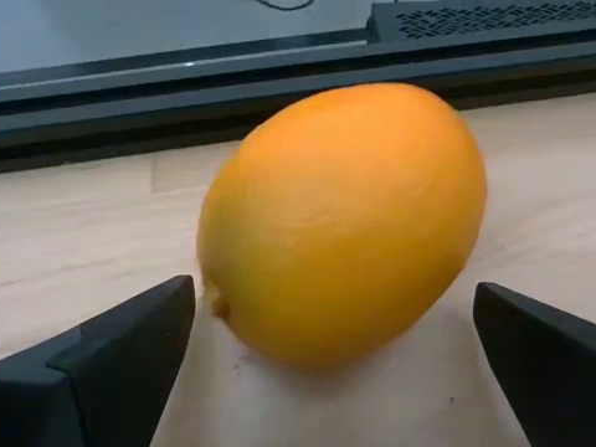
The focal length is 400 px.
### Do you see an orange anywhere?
yes

